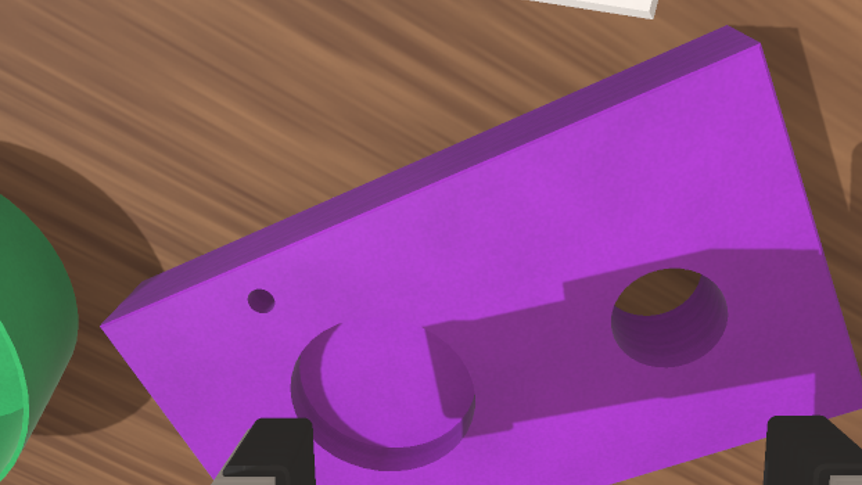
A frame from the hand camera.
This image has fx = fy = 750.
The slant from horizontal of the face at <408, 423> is 0 deg.
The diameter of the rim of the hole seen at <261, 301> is 6 mm.
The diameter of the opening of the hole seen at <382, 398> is 39 mm.
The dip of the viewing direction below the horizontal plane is 65 deg.
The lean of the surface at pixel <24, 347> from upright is 10 deg.
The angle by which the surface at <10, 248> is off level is 79 deg.
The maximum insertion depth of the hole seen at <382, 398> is 8 mm.
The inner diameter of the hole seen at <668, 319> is 22 mm.
